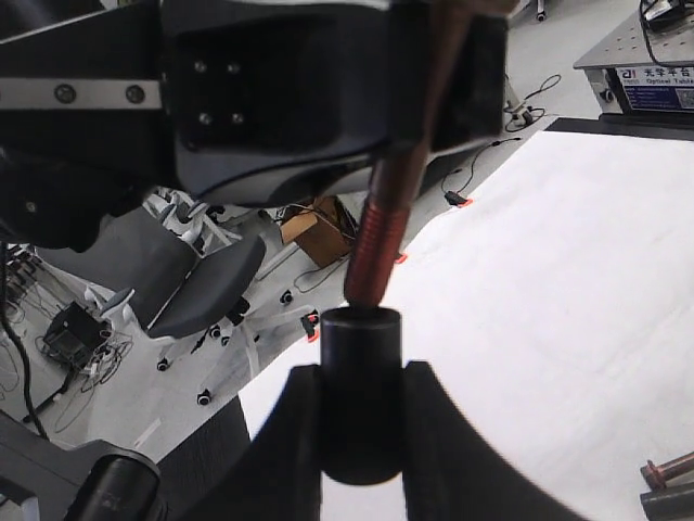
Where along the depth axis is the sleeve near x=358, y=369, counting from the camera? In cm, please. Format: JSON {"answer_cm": 10.3}
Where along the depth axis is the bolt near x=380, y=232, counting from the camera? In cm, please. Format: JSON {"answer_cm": 10.7}
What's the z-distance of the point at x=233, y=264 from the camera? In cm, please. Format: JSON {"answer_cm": 221.1}
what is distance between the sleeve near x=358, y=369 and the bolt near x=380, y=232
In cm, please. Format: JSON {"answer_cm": 2.7}
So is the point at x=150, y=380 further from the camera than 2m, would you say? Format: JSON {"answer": true}
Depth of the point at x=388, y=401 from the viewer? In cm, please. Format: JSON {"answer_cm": 10.5}
